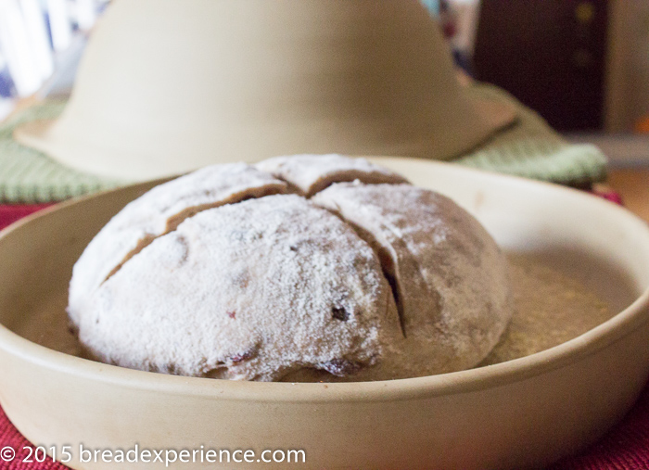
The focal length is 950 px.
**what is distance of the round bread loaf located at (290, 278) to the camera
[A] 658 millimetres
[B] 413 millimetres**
[B] 413 millimetres

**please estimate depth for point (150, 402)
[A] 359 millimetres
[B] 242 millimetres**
[A] 359 millimetres

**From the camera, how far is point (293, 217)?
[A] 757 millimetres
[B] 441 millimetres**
[B] 441 millimetres

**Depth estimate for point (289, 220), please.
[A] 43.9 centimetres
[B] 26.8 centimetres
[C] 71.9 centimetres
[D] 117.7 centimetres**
[A] 43.9 centimetres

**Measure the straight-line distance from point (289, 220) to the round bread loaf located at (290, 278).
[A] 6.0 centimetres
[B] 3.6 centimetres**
[B] 3.6 centimetres

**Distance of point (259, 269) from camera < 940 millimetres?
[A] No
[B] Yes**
[B] Yes

